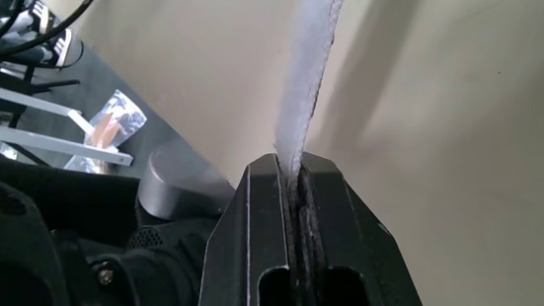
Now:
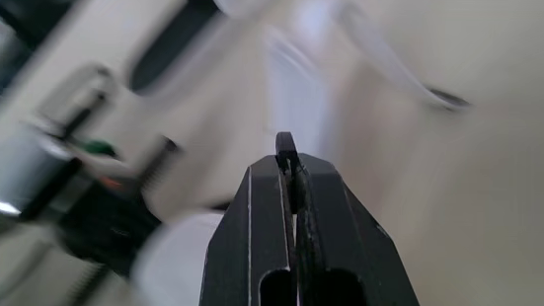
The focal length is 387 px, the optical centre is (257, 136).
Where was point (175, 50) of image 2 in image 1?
out of view
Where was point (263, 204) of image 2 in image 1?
on the gripper
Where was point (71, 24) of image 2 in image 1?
out of view
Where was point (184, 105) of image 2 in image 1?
out of view
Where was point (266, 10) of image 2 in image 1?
out of view
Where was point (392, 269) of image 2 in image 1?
on the gripper
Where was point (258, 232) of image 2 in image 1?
on the gripper
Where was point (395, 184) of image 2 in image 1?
out of view
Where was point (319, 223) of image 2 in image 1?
on the gripper
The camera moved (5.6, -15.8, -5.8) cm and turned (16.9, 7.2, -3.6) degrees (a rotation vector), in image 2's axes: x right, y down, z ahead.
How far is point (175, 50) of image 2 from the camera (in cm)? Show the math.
In image 1: out of view, so can't triangulate
Depth by eye ~ 36.1 cm
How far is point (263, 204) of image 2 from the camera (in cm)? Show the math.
In image 1: it moves with the camera, so can't triangulate
Depth by eye ~ 7.4 cm
